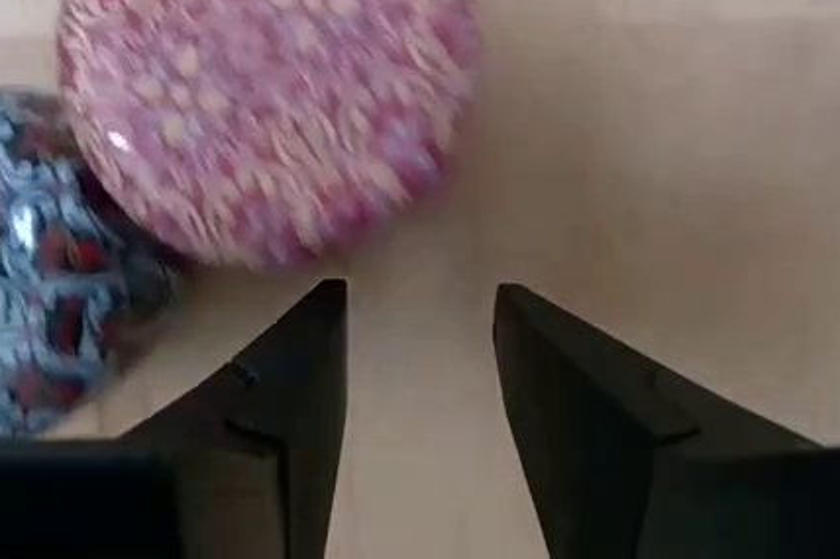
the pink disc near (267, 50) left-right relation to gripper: left
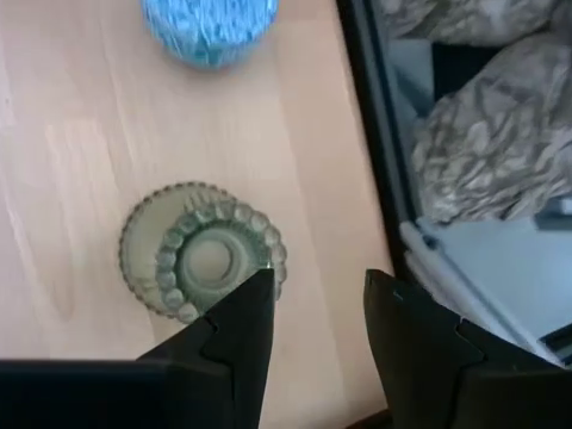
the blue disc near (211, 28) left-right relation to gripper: left
